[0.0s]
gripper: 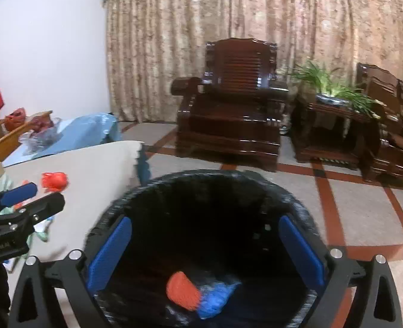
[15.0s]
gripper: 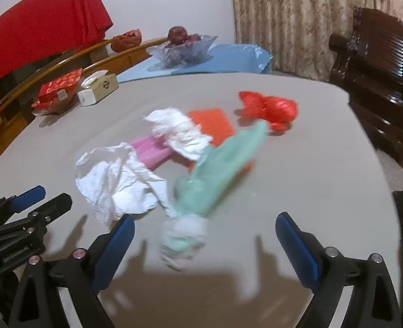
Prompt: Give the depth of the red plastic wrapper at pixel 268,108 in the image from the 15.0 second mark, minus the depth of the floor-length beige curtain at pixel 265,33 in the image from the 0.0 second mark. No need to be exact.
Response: -1.2 m

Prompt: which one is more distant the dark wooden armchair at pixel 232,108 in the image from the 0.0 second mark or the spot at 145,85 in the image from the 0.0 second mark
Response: the spot at 145,85 in the image from the 0.0 second mark

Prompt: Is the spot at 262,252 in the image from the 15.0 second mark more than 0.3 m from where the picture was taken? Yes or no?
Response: no

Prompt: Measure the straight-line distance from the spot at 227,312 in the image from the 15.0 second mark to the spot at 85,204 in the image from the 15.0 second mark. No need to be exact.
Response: 0.2 m

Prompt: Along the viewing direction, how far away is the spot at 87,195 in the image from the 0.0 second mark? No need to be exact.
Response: 0.4 m

